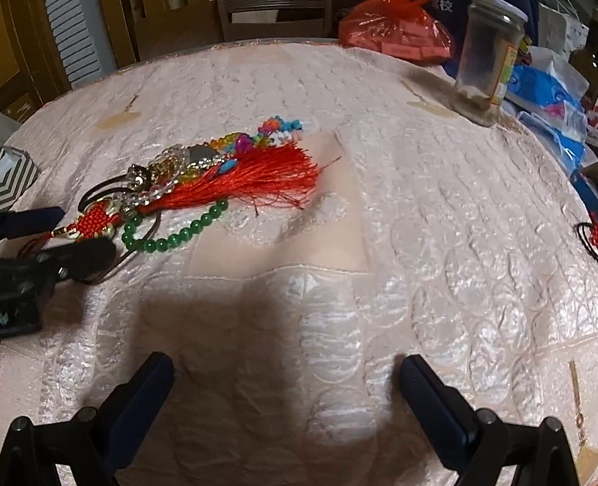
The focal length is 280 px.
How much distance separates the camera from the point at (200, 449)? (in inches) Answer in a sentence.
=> Relative to the camera, the point at (200, 449) sits at a depth of 3 inches.
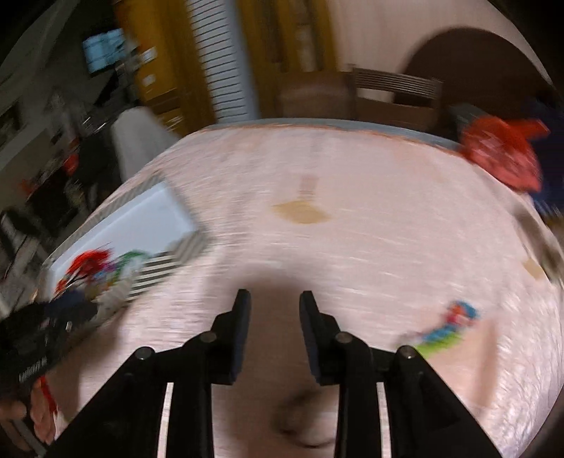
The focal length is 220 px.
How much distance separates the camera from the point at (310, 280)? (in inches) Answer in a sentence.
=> Relative to the camera, the point at (310, 280) sits at a depth of 8 inches.
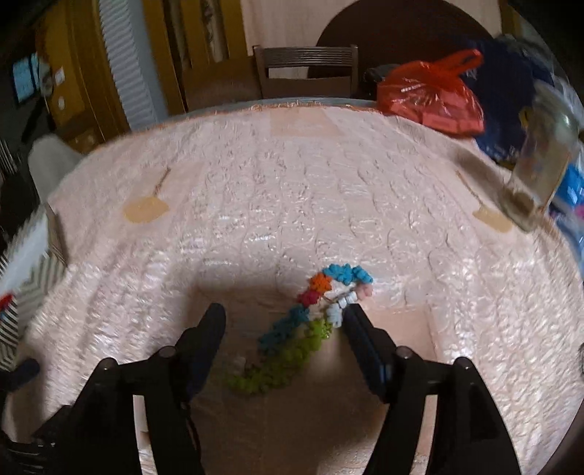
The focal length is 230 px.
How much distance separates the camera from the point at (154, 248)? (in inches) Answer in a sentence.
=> Relative to the camera, the point at (154, 248) sits at a depth of 7 inches.
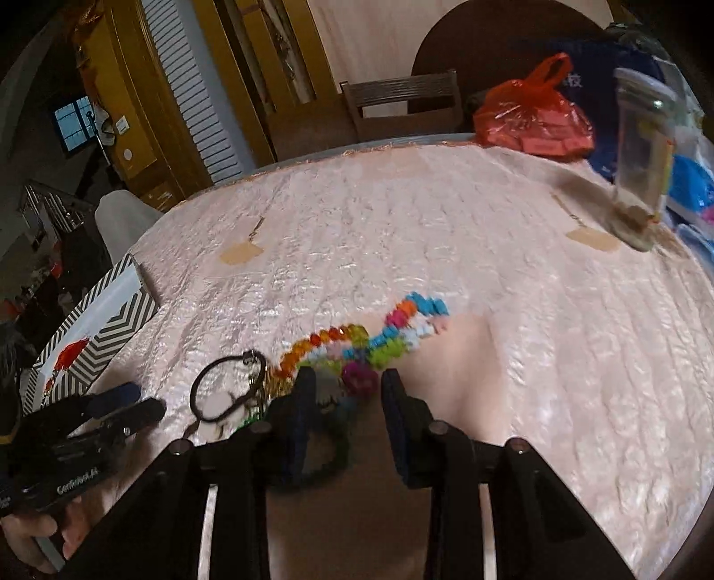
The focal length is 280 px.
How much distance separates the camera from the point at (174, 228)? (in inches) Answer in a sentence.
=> Relative to the camera, the point at (174, 228) sits at a depth of 19 inches.
